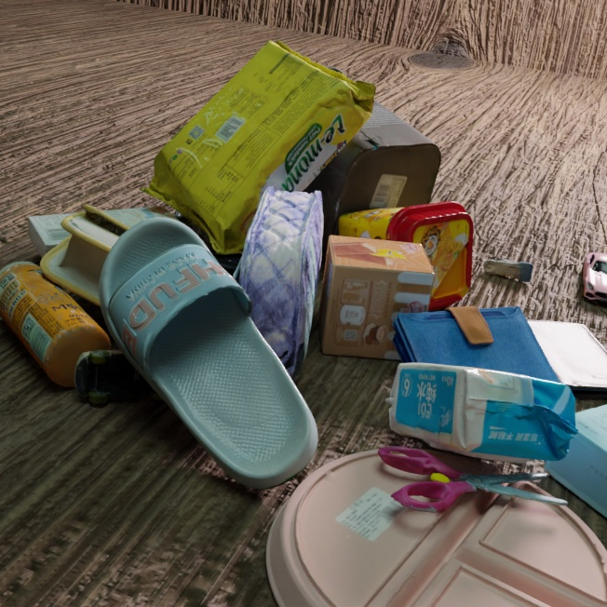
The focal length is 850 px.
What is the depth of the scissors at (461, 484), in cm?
59.5
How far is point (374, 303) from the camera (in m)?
0.782
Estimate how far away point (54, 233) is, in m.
0.916
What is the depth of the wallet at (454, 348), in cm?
76.2
